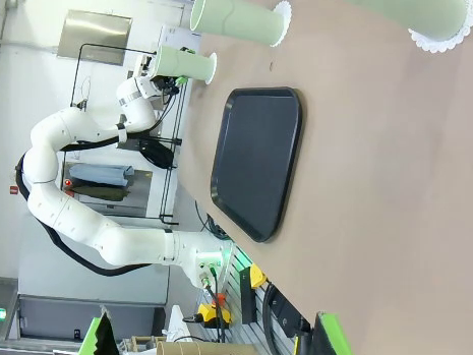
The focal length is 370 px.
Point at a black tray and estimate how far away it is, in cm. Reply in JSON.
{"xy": [261, 117], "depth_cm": 67.1}
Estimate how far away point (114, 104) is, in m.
4.136
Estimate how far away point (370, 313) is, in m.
0.373
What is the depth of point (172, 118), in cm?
429.6
